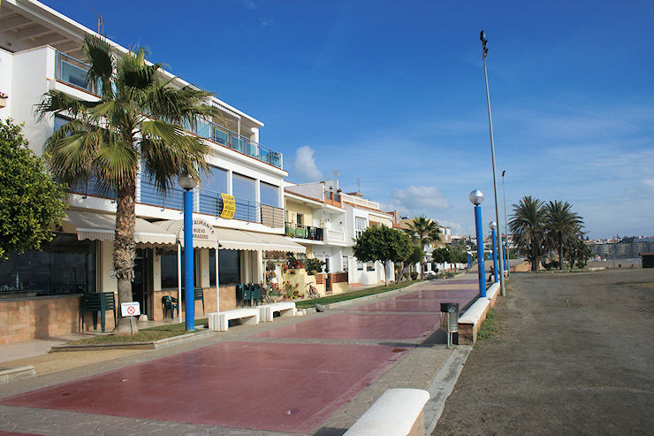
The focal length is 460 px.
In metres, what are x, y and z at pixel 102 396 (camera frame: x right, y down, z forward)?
(-3.24, 2.57, 6.70)

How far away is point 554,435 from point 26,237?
29.0 feet

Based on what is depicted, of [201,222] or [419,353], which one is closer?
[419,353]

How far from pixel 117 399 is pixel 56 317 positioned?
27.2 ft

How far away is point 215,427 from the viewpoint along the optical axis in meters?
5.20

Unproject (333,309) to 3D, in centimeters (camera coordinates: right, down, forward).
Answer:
(28, 383, 1936)

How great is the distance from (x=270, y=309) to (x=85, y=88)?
936cm

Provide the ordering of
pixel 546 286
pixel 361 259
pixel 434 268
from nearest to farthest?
pixel 546 286 → pixel 361 259 → pixel 434 268

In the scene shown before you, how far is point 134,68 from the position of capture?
11.4 m

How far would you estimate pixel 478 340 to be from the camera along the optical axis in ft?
33.3

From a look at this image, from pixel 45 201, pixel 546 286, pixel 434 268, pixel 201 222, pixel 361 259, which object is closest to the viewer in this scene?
pixel 45 201

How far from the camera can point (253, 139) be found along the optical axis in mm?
28234

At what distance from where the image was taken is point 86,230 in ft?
41.1

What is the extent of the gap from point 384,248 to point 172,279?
18.5m

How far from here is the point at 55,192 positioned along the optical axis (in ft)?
30.0

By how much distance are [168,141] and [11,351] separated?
6170 millimetres

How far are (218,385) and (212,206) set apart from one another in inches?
542

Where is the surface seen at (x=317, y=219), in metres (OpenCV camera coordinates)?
(-0.77, 0.15, 38.47)

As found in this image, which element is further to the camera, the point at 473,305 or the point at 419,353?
the point at 473,305

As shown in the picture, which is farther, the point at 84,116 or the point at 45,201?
the point at 84,116

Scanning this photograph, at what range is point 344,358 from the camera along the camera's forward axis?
9.00 m

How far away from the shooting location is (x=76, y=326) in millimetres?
13859

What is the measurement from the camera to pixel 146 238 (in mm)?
14180
